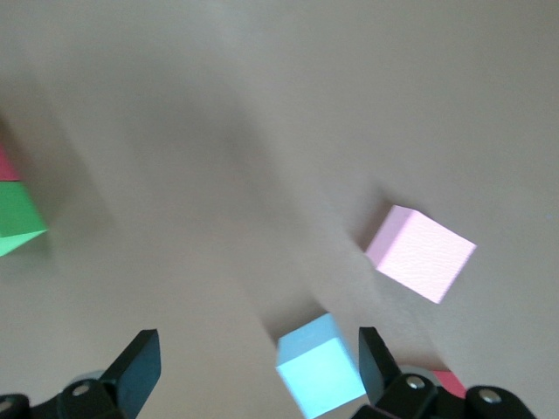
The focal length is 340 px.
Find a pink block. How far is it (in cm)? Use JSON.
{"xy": [412, 249], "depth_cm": 28.7}
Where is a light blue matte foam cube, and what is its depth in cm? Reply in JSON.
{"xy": [317, 368], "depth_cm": 30.3}
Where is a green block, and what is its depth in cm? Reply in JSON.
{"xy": [22, 224], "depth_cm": 33.5}
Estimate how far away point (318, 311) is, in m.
0.357
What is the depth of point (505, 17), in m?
0.324
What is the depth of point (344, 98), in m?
0.337
